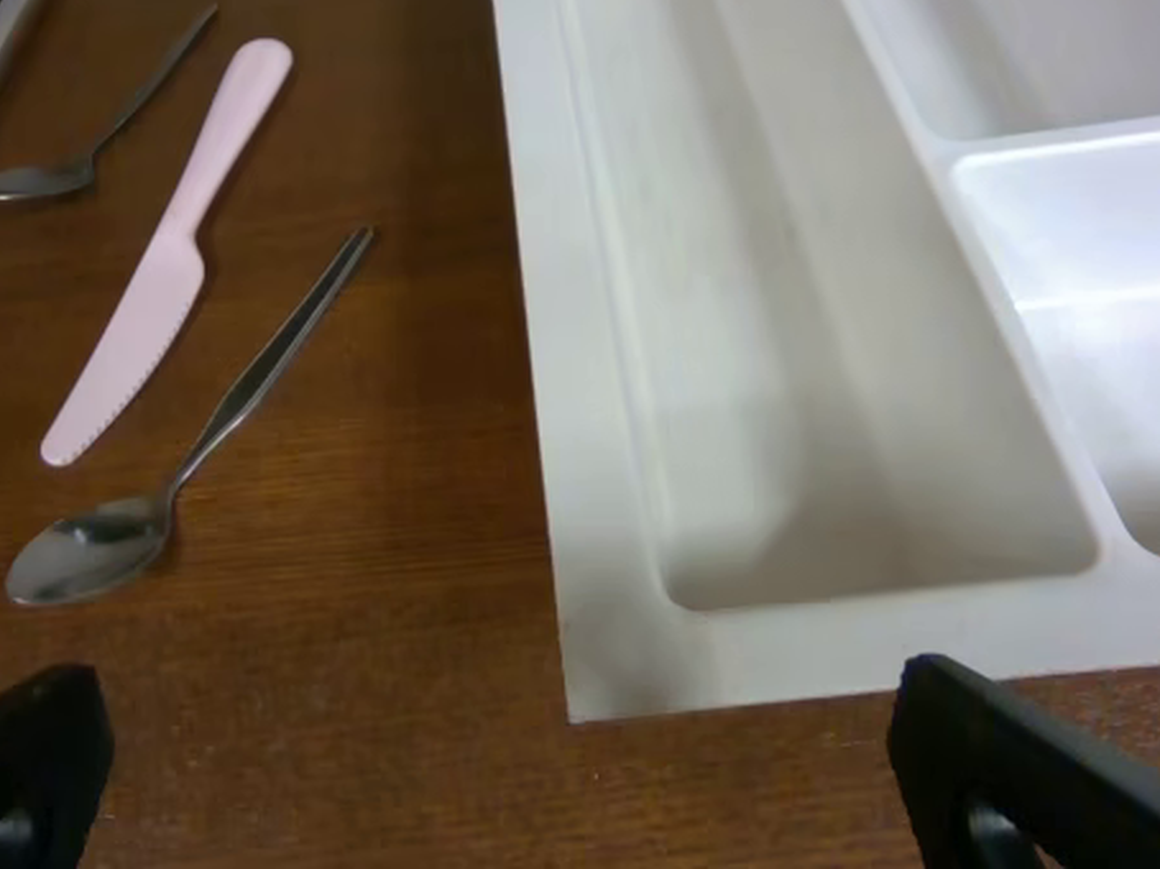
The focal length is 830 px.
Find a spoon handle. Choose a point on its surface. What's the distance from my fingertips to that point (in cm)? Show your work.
Where the fingertips would meet: pixel (499, 704), depth ≈ 9.5 cm
Spoon handle: pixel (267, 366), depth ≈ 23.6 cm
Ahead = object depth - fingertip depth = 23.6 - 9.5 = 14.1 cm
Right of the fingertips ≈ -6.8 cm
Down from the fingertips ≈ -4.6 cm
Total distance = √(ahead² + right² + down²) = √(14.1² + (-6.8)² + (-4.6)²) = 16.3 cm
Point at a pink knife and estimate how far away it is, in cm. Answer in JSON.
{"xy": [164, 282], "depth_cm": 25.5}
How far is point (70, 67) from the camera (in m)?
0.32
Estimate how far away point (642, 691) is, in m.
0.13
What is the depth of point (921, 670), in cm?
9.0
